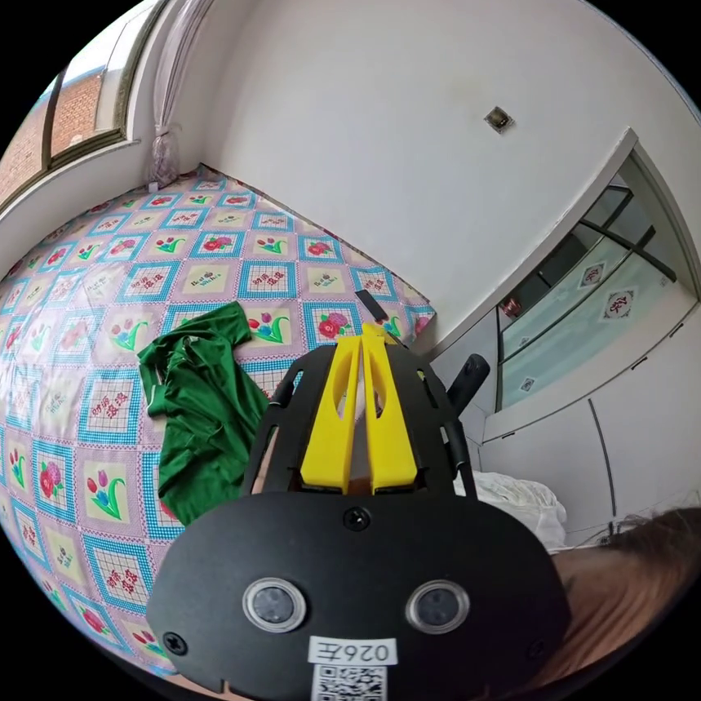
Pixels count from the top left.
real distance the spot at pixel (391, 162) to the spot at pixel (364, 207)	254 millimetres
measured depth of the spot at pixel (346, 259)	1100 millimetres
the spot at pixel (258, 274) range from camera	852 millimetres
viewer distance to the spot at pixel (364, 207)	969 millimetres
